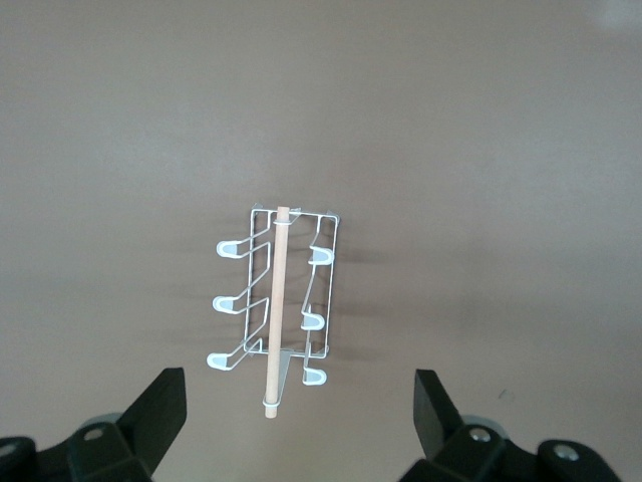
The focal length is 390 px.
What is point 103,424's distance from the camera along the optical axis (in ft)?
0.36

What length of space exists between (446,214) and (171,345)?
492 mm

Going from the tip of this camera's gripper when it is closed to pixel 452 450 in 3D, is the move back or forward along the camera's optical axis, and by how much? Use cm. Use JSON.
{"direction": "back", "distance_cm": 6.5}

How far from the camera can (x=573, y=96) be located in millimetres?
576

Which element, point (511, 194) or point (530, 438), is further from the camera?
point (530, 438)

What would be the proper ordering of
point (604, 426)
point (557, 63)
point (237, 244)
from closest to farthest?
point (237, 244) < point (557, 63) < point (604, 426)

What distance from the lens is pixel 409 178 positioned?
0.60m

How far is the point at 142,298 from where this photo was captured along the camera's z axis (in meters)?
0.63

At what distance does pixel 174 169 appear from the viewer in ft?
1.97

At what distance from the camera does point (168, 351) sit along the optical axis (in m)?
0.64

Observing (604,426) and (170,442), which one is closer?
(170,442)

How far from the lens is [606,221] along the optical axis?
1.965ft

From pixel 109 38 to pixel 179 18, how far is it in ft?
0.36

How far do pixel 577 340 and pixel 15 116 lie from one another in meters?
0.95

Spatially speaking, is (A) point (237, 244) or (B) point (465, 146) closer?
(A) point (237, 244)

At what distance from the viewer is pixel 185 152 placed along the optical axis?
59.7 cm

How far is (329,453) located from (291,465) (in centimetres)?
6.9

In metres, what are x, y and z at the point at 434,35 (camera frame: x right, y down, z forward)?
(0.163, -0.309, 0.568)

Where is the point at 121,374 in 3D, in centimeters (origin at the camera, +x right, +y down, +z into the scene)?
(-33.8, 21.5, 64.4)

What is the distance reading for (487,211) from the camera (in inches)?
23.62

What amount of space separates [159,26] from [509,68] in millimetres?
523

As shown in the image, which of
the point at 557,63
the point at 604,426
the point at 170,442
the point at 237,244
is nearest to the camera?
the point at 170,442

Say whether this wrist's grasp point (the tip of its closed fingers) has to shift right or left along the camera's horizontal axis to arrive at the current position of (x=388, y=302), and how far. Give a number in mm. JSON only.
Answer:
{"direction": "right", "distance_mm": 113}

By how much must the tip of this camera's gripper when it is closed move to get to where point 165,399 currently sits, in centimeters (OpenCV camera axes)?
(-4.4, -1.0, -3.3)

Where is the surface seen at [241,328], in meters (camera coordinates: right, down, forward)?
(-0.135, 0.136, 0.632)

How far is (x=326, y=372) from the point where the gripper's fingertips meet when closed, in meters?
0.50

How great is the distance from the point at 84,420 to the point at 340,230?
0.54 metres
